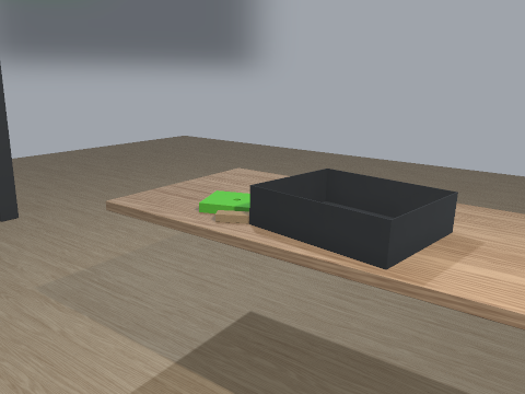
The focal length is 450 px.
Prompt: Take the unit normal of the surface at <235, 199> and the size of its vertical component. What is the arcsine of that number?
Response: about 90 degrees

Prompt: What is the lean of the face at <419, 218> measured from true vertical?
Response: about 0 degrees

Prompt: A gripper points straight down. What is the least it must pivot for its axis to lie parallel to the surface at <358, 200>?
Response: about 0 degrees

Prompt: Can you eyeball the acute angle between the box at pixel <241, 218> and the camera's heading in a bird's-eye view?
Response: about 85 degrees

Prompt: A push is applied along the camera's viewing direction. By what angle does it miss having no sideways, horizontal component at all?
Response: about 75 degrees

